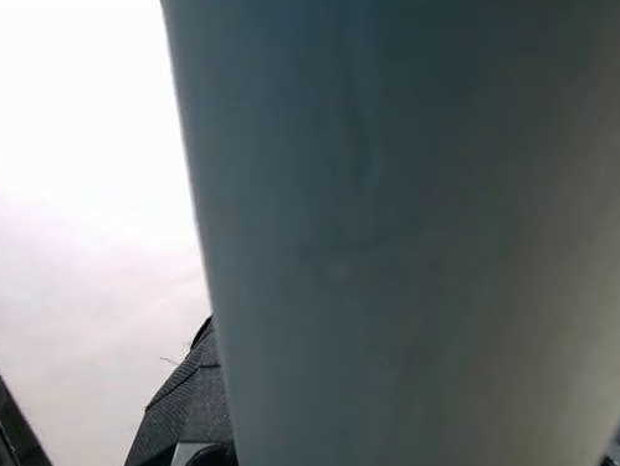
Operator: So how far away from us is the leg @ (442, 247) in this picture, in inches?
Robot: 2.2 inches.
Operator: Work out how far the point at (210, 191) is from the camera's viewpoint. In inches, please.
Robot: 2.6 inches.
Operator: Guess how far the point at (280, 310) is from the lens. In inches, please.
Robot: 2.5 inches.
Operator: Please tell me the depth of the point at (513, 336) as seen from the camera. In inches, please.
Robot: 2.4 inches.
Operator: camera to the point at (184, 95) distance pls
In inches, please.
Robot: 2.5 inches.
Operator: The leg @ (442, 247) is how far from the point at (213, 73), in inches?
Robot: 1.3 inches.
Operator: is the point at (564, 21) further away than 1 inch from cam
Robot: Yes.
